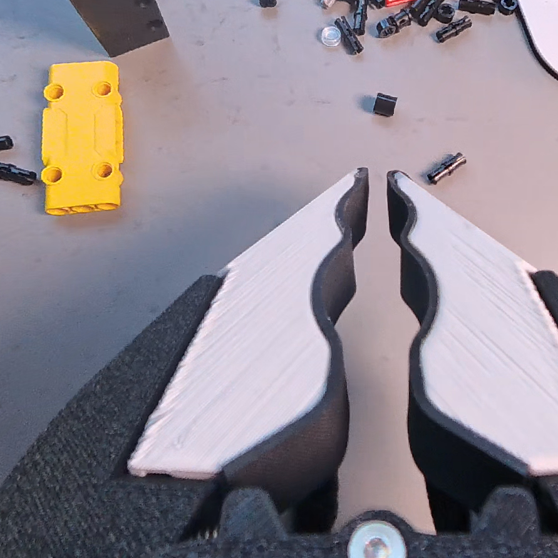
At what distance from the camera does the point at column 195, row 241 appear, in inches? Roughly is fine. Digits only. 7
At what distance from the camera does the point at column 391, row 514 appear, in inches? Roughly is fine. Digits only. 6
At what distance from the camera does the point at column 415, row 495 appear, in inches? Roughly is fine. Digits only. 6
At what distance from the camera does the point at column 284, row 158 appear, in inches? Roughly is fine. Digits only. 8
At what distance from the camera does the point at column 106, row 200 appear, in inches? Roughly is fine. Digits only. 7
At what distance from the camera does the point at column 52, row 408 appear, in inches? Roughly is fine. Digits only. 7
